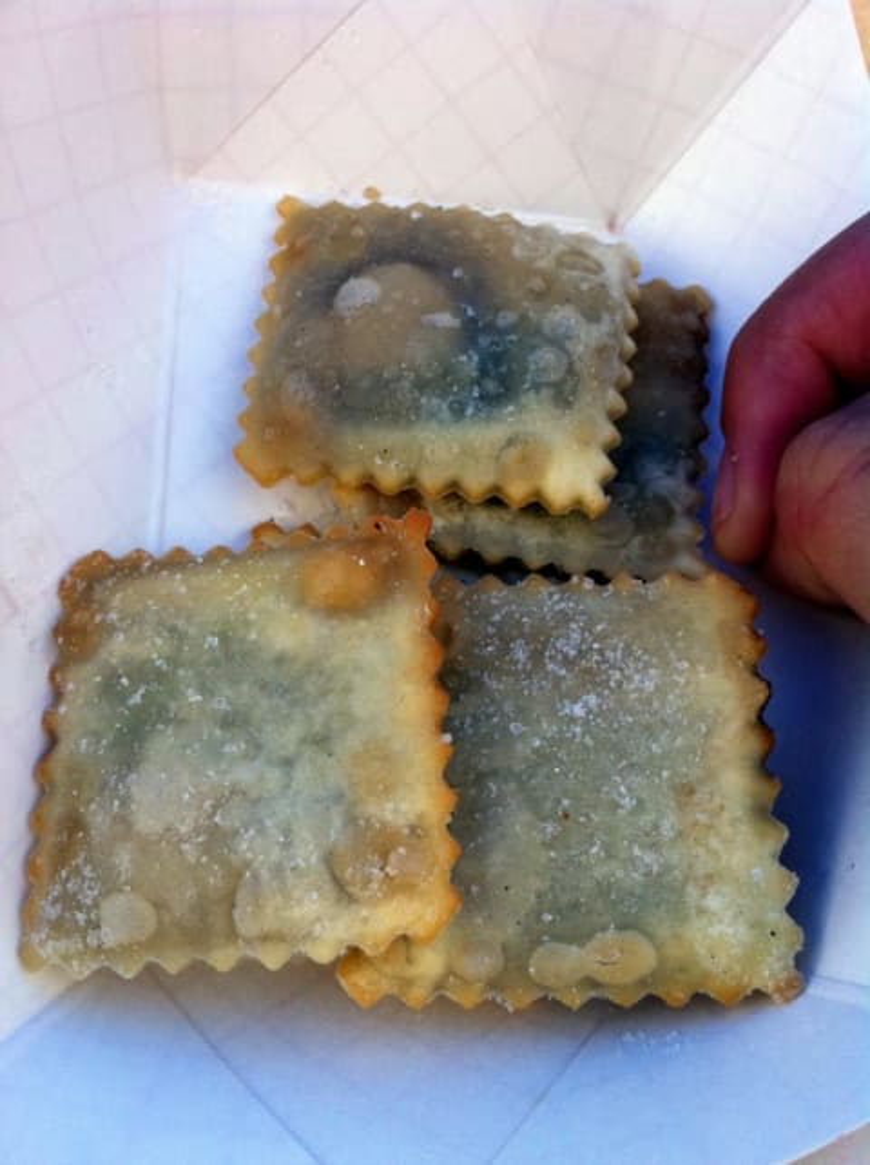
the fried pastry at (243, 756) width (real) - 6 cm
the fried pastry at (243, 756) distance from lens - 23 cm
